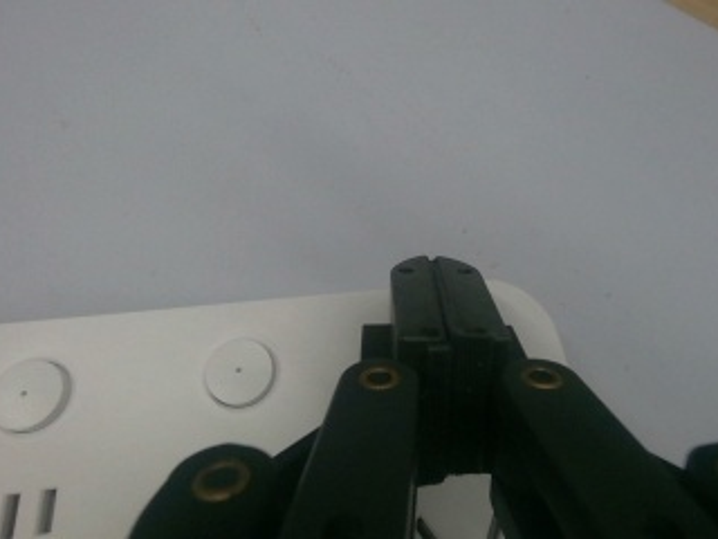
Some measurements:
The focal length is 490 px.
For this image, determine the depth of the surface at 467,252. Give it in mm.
157mm

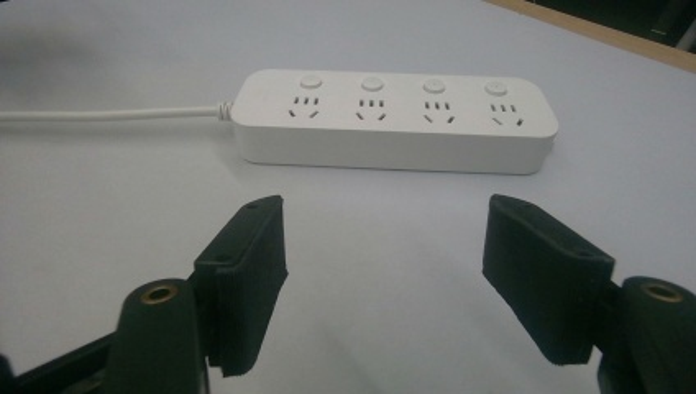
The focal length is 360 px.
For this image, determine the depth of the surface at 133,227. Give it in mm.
199mm

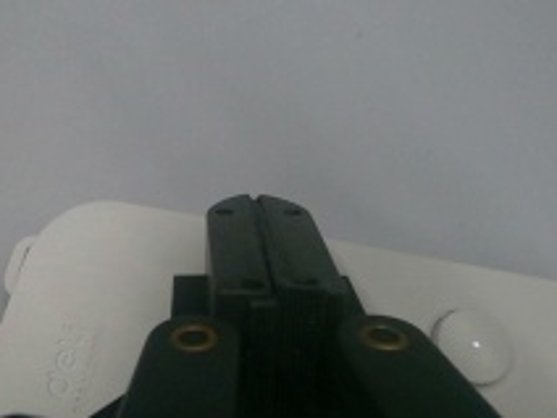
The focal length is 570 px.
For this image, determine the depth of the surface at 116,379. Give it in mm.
100mm

